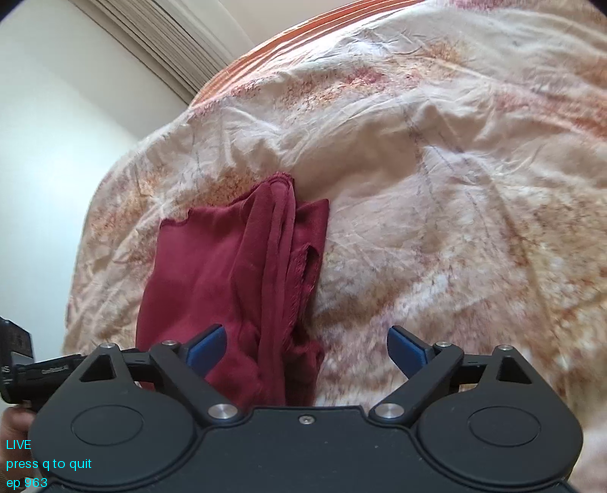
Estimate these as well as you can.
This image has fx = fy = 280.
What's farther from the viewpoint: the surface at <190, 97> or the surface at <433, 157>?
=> The surface at <190, 97>.
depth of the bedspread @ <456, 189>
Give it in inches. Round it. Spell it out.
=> Eight inches.
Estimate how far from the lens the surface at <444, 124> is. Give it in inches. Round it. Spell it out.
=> Nine inches.
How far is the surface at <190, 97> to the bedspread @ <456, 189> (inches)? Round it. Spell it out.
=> One hundred nine inches.
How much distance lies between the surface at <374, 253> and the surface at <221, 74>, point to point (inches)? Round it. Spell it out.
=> Fifty-three inches.
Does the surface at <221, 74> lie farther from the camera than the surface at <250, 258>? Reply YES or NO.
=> YES.
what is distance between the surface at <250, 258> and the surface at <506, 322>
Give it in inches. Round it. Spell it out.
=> Eight inches.
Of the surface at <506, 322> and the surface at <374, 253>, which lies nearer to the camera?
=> The surface at <506, 322>.
